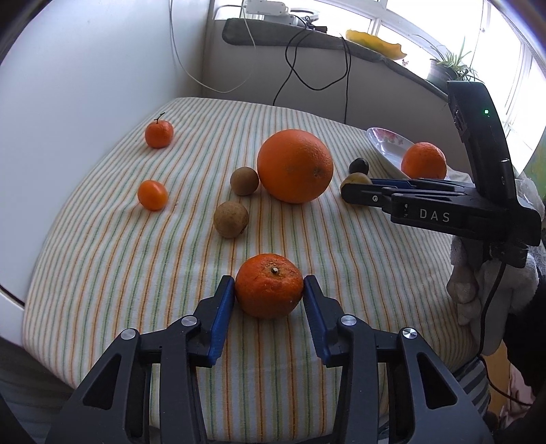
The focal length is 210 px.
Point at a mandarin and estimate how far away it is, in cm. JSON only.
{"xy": [269, 290], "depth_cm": 10.0}
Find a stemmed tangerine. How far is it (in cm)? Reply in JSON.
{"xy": [159, 133], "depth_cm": 20.5}
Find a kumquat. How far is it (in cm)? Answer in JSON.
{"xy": [153, 195], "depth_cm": 14.9}
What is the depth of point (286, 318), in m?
0.12
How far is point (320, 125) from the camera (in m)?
0.32
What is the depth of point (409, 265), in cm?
16.2
